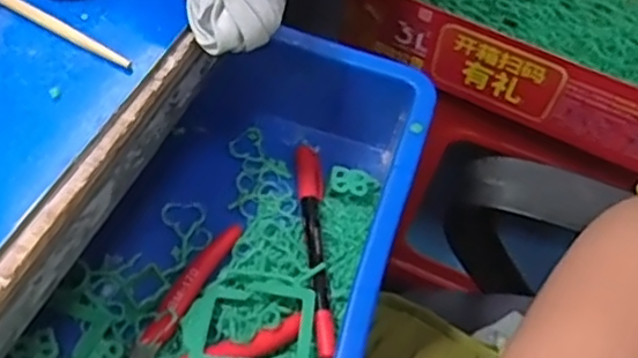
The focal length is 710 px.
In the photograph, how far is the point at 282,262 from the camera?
414 mm

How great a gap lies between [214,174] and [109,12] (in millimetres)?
144

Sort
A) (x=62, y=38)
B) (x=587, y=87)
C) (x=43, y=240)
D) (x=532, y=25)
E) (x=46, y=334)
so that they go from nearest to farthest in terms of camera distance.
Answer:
(x=43, y=240) → (x=62, y=38) → (x=46, y=334) → (x=587, y=87) → (x=532, y=25)

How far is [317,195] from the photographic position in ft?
1.451

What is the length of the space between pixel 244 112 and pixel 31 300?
218mm

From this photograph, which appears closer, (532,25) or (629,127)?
(629,127)

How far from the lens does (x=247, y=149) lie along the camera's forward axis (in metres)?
0.459

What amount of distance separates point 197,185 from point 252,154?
0.139ft

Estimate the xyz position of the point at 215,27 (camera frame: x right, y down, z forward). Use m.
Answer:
(-0.048, -0.070, 0.320)

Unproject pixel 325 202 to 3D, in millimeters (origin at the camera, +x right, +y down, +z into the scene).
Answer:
(4, 15, 448)

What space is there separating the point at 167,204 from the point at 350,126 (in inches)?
5.13

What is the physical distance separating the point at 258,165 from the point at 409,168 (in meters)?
0.111

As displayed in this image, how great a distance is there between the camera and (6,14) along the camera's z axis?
0.329m

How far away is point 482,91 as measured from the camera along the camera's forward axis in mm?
677

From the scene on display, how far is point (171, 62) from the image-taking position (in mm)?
324

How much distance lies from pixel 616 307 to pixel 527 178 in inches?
7.28

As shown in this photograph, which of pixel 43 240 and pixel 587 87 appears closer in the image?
pixel 43 240

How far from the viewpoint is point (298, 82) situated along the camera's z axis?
0.446 meters

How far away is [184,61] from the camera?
0.332 metres

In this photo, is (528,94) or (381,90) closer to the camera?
(381,90)

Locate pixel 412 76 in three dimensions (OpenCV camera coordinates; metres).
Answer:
(0.054, -0.060, 0.417)

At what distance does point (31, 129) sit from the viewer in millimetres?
290

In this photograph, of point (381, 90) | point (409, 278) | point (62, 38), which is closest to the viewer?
point (62, 38)
